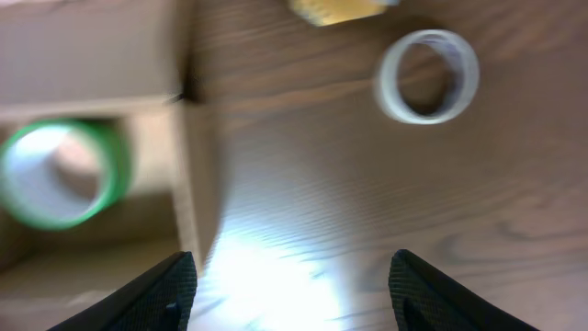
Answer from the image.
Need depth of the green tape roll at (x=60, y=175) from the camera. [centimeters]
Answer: 29.8 cm
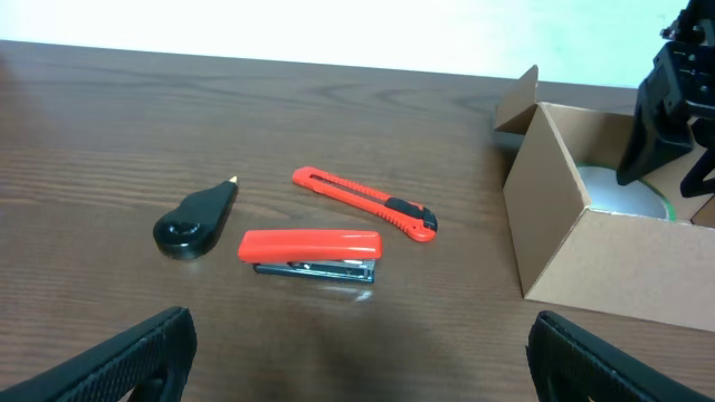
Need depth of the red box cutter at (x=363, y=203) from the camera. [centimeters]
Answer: 33.0 cm
